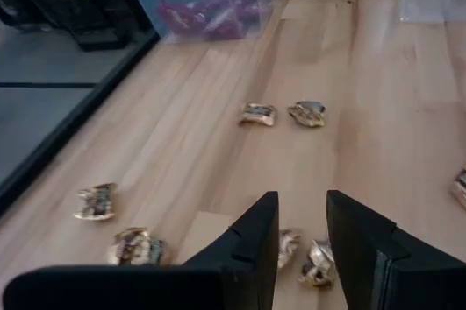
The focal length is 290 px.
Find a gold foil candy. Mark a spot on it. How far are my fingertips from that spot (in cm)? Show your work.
Where the fingertips would meet: pixel (299, 204), depth ≈ 11.0 cm
Gold foil candy: pixel (96, 208), depth ≈ 30.6 cm
Forward = object depth - fingertip depth = 30.6 - 11.0 = 19.6 cm
Right of the fingertips ≈ -20.1 cm
Down from the fingertips ≈ 4.0 cm
Distance = sqrt(forward^2 + right^2 + down^2) = sqrt(19.6^2 + (-20.1)^2 + 4.0^2) = 28.4 cm
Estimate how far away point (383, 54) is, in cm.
41.5
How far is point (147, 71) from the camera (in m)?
0.51
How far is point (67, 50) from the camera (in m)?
2.76
